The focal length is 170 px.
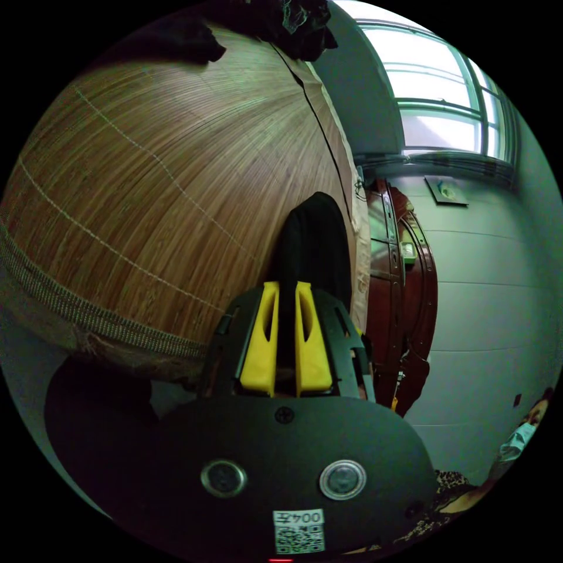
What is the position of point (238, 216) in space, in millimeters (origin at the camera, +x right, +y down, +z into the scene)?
(-49, -76, 165)

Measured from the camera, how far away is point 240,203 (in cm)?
16.6

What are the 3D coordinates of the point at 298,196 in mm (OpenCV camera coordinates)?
(27, -174, 293)

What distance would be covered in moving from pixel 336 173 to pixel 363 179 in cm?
127.8

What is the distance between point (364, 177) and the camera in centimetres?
163.6

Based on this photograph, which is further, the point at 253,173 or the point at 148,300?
the point at 253,173

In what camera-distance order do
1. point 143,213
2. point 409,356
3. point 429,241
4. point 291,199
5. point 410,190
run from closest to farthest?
1. point 143,213
2. point 291,199
3. point 409,356
4. point 429,241
5. point 410,190

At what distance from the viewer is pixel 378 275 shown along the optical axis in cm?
111.0

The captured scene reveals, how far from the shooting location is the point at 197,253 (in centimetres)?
12.6

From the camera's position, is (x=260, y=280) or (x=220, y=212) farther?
(x=260, y=280)

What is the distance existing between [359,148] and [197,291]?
2507mm

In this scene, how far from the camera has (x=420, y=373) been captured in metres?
0.828

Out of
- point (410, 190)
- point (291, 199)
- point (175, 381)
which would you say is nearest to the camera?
point (175, 381)

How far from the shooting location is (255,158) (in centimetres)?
18.2

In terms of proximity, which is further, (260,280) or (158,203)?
(260,280)

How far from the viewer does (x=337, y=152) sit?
26.13 inches

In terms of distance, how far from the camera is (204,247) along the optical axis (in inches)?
5.16

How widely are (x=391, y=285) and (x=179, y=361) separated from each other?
1297mm

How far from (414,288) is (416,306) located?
15.7 cm

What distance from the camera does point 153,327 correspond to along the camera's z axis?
0.305 feet

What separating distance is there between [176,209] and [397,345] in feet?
4.049

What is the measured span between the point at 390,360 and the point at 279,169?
3.793ft

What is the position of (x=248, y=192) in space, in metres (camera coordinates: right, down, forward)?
(-0.042, -0.112, 0.176)
